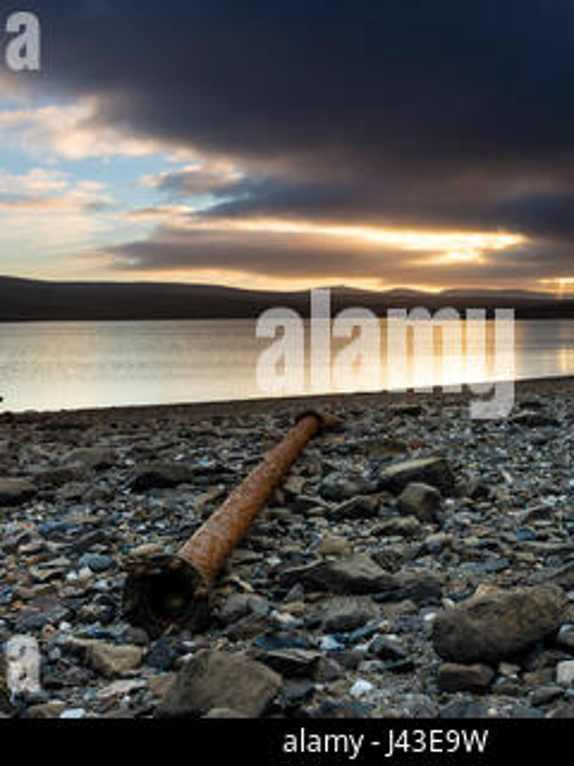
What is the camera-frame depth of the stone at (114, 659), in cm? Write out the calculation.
Opposite edges: (83, 655), (141, 662)
Real size across the line of sight ~ 39.8 cm
Size in pixels = sqrt((141 - 83)**2 + (662 - 655)**2) = 58 px
Focal length ~ 700 px
Depth = focal length * real size / size in pixels = 700 * 39.8 / 58 = 480.3 cm
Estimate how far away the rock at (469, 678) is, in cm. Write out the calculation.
Opposite edges: (435, 676), (495, 679)
Real size across the line of sight ~ 36.2 cm
Size in pixels = sqrt((495 - 435)**2 + (679 - 676)**2) = 60 px
Depth = focal length * real size / size in pixels = 700 * 36.2 / 60 = 422.3 cm
